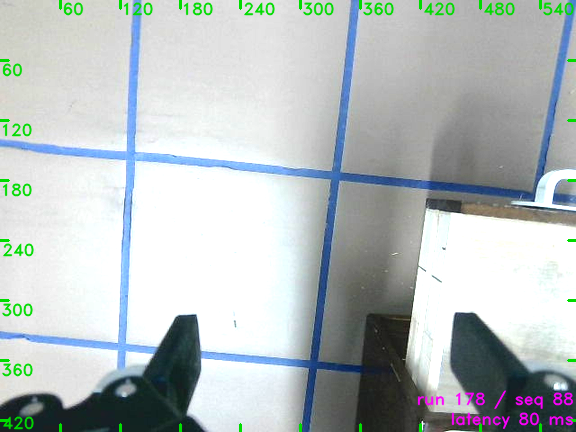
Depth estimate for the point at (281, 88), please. approximately 479 millimeters
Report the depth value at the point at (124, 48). approximately 472 millimeters
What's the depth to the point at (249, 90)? approximately 479 millimeters
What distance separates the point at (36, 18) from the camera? approximately 467 millimeters
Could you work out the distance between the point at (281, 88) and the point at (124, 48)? approximately 181 millimeters
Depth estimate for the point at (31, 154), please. approximately 488 millimeters
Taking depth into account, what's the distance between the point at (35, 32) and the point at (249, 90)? approximately 246 millimeters
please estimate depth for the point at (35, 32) approximately 469 millimeters
